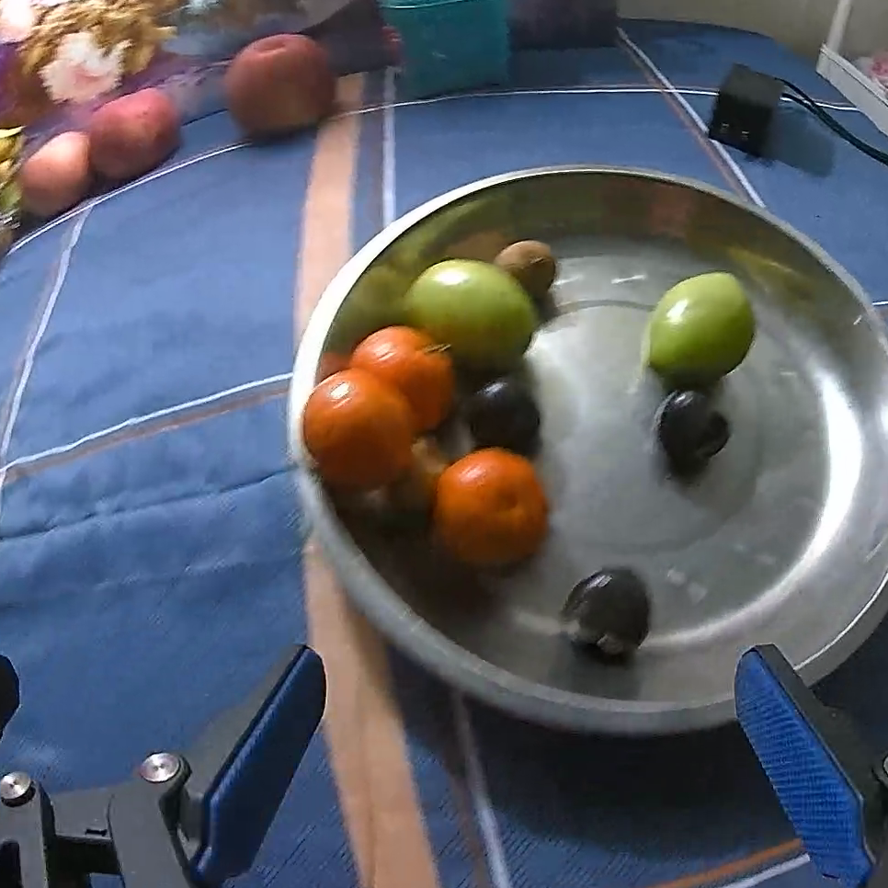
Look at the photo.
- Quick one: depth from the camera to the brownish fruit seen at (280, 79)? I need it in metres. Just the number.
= 0.258
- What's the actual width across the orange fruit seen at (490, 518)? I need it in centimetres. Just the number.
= 3.5
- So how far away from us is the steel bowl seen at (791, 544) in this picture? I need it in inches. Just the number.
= 7.5
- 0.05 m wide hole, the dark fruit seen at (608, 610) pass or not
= yes
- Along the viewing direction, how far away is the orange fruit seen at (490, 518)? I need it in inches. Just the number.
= 6.6
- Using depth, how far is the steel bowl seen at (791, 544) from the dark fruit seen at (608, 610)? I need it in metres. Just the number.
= 0.079
